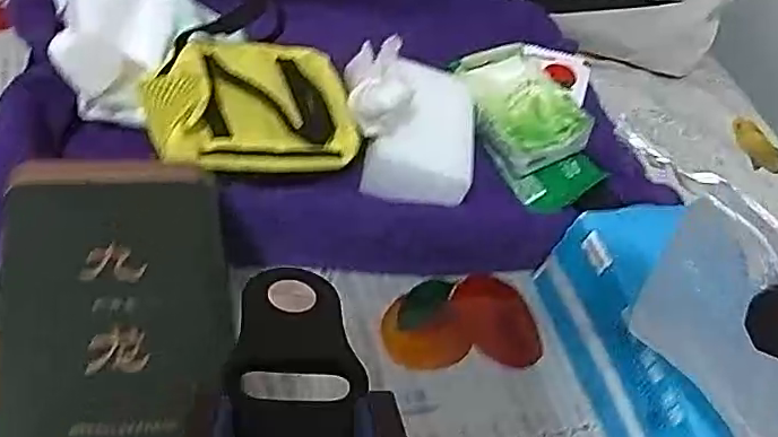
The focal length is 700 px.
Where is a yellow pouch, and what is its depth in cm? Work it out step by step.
Pixel: (252, 113)
Edges: (139, 98), (351, 111)
Span in the image = sqrt((351 - 139)**2 + (111 - 98)**2) = 212 px
Physical span ~ 10.2 cm
Distance from the camera = focal length * physical span / span in the image = 700 * 10.2 / 212 = 33.7 cm
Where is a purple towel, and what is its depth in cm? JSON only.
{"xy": [382, 232], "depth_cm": 30.4}
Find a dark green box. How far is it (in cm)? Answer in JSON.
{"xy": [105, 322], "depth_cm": 20.8}
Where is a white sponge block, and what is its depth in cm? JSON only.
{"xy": [416, 141], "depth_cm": 33.5}
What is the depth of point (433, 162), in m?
0.33
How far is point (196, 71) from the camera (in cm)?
30.6
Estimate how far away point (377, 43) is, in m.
0.43
